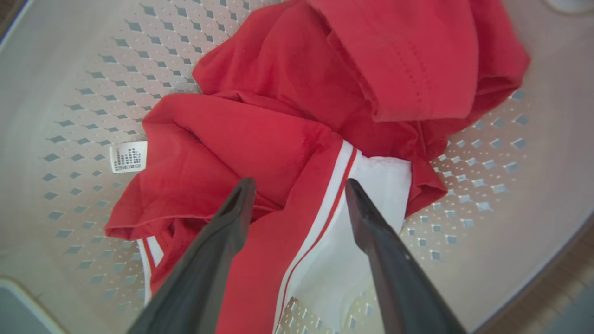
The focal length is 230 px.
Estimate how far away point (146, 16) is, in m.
0.140
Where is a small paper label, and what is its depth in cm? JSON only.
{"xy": [127, 157], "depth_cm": 20.6}
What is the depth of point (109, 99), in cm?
16.5
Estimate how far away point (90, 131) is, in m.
0.169
